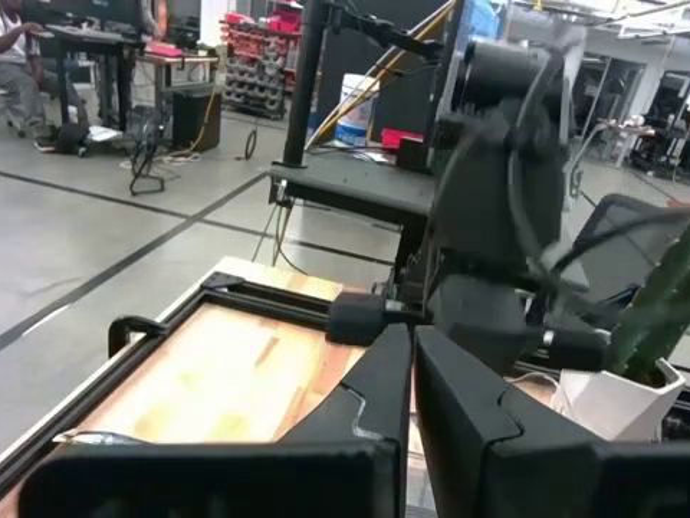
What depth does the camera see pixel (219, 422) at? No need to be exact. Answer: 0.6 meters
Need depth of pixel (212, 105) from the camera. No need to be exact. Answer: 4.1 meters
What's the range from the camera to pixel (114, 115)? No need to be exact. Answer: 3.9 meters
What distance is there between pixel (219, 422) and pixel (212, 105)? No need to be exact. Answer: 4.0 meters
